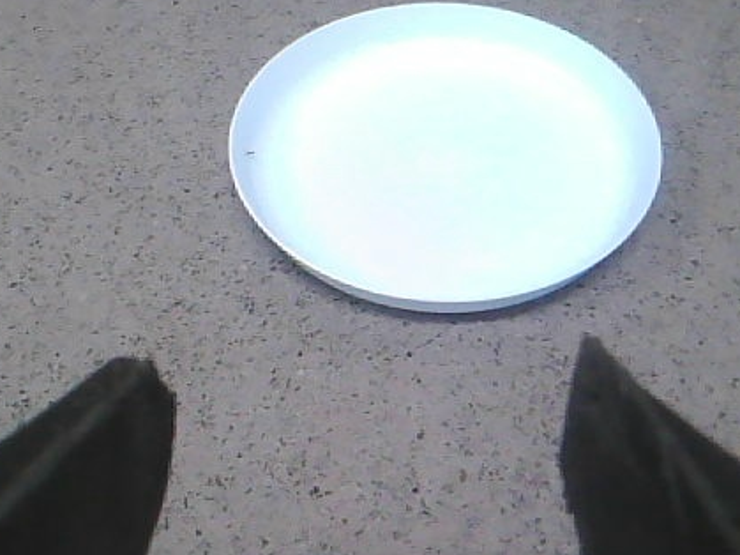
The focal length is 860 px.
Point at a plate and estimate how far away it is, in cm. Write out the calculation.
Position in the image: (445, 158)
Edges: (230, 158), (659, 158)
Span in the image = 659 - 230 = 429 px
Actual span ≈ 18.0 cm
Distance = focal length · actual span / span in the image = 860 · 18.0 / 429 = 36.1 cm
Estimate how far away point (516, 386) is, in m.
0.31
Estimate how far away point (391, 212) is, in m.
0.37
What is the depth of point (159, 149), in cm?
39.8
